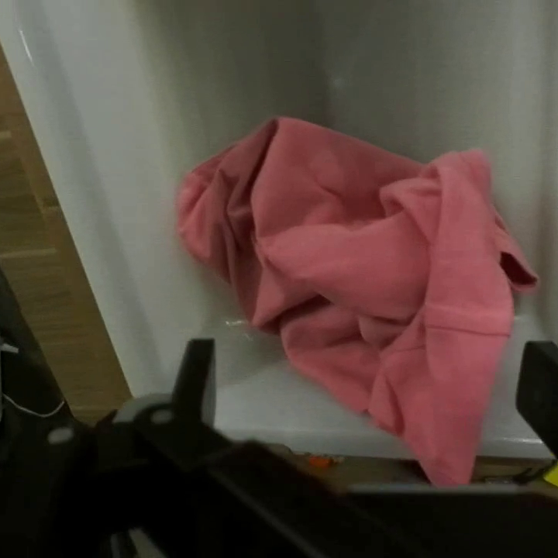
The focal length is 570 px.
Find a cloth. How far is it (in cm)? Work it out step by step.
Pixel: (357, 245)
Edge pixels: (295, 367), (475, 150)
Size in the image = sqrt((475 - 295)**2 + (367 - 150)**2) = 282 px
Real size ~ 16.1 cm
Depth = focal length * real size / size in the image = 570 * 16.1 / 282 = 32.5 cm
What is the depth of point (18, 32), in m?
0.26
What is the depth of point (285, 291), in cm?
32.6
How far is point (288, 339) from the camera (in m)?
0.35
